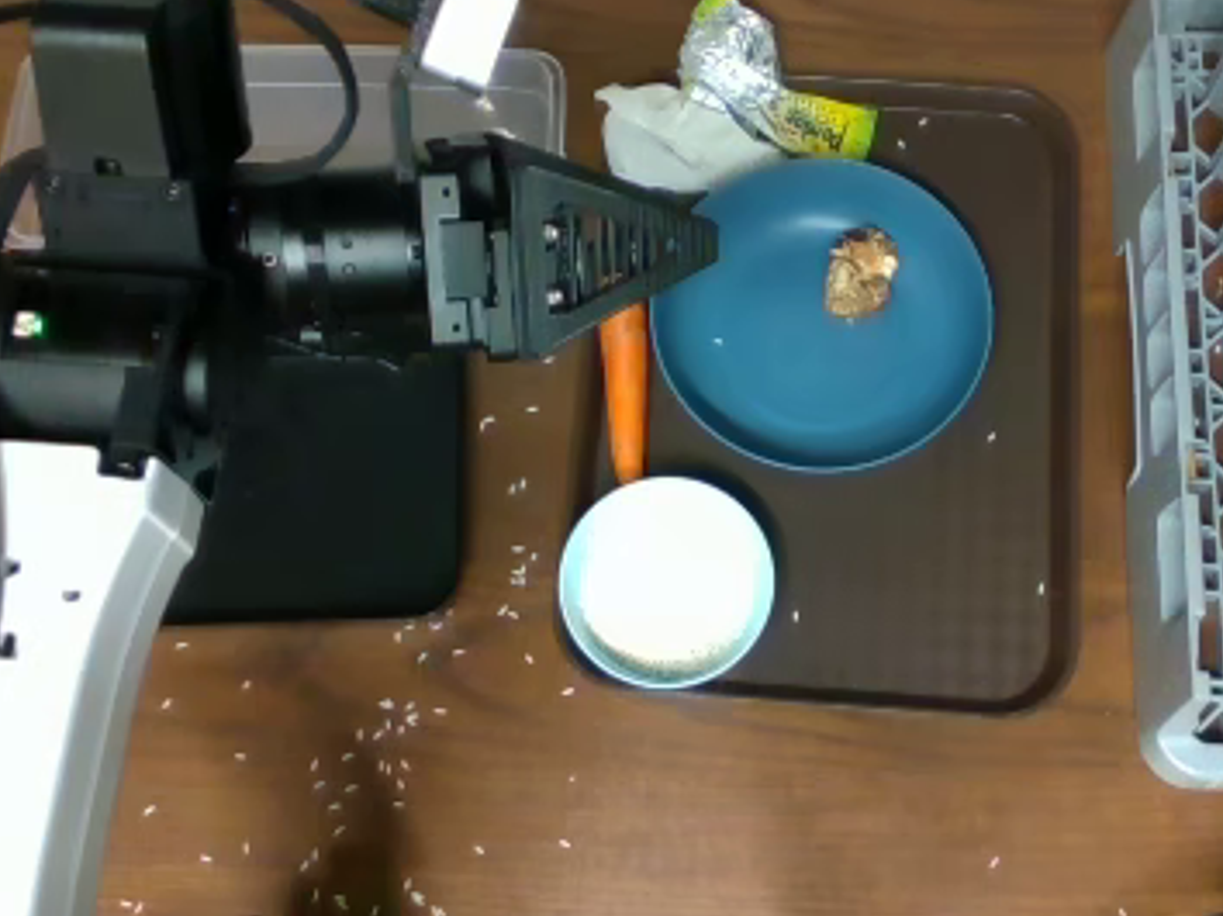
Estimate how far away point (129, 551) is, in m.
0.447
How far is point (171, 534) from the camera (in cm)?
46.6
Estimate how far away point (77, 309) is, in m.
0.464
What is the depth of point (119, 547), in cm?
44.3
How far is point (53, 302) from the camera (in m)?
0.466
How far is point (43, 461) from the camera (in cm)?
44.7
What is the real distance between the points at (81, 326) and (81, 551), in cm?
6.8
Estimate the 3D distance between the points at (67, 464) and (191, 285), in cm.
6.6
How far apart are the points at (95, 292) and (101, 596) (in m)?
0.093
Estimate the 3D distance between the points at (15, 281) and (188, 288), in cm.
5.2
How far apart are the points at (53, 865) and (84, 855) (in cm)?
1.9
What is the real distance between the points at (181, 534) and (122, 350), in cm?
5.8
